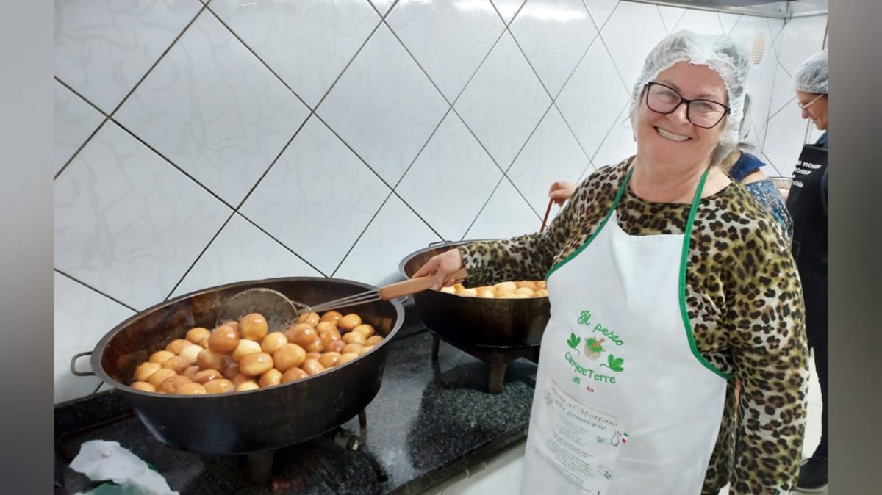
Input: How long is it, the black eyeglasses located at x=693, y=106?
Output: Around 13.5 cm.
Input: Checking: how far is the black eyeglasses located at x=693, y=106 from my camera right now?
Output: Around 104.4 cm.
